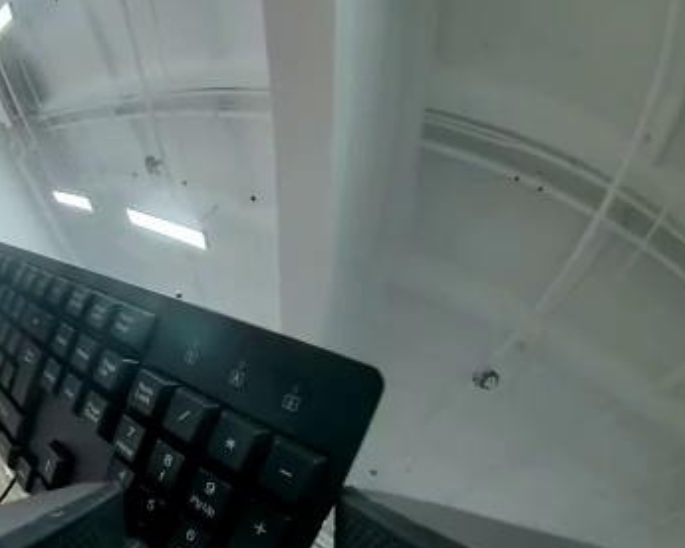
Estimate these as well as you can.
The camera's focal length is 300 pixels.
> Estimate the distance between the camera and the spot at pixel (22, 110). [m] A rough figure will do.
2.9
> Give the 3D distance separating the spot at pixel (501, 423) and the spot at pixel (358, 330). [m] A rough figure will do.
1.9
> Which is more close to camera, the spot at pixel (126, 100) or the spot at pixel (159, 207)?
spot at pixel (126, 100)
> Measure the spot at pixel (126, 100) to the spot at pixel (22, 110), straight line. [m] A rough figure will do.
2.6
